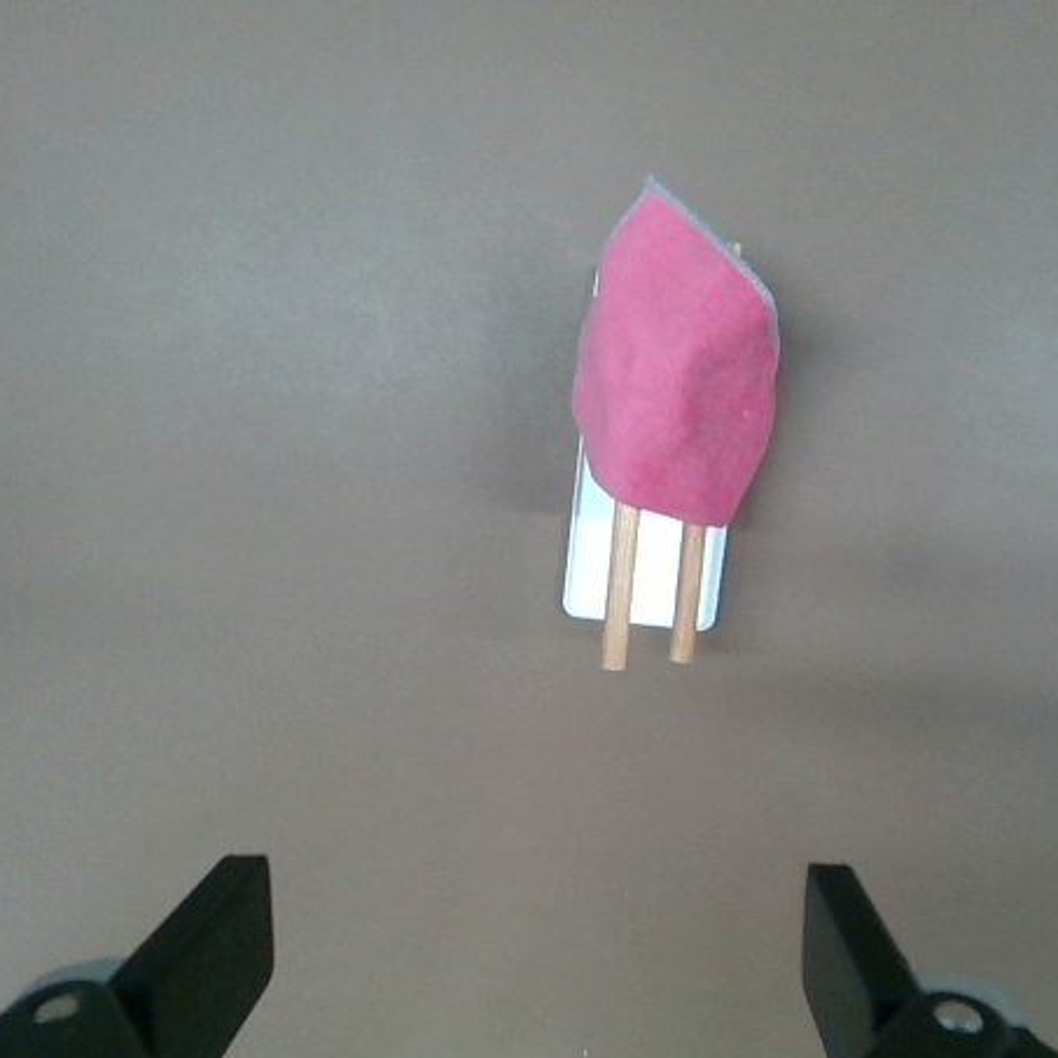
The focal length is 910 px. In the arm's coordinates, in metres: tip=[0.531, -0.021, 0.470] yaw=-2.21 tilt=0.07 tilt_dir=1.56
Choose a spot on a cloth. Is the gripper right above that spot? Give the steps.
Cloth: at (676, 372)
Going straight down, the gripper lands at: (614, 601)
Offset right in the image: about 0.035 m
Offset up in the image: about 0.123 m
Image right, in the arm's axes = (cos(yaw), sin(yaw)) = (cos(-2.21), sin(-2.21)) = (-0.597, -0.803)
Image up, in the arm's axes = (-sin(yaw), cos(yaw)) = (0.803, -0.597)
Move = offset right * image right + offset up * image up = 0.035 * (-0.597, -0.803) + 0.123 * (0.803, -0.597) = (0.078, -0.102) m
Goal = tip + move = (0.531, -0.021) + (0.078, -0.102) = (0.609, -0.123) m
Length of the move = sqrt(0.078^2 + (-0.102)^2) = 0.128 m
Lined up (within 0.02 m)? 0.128 >= 0.02, so no
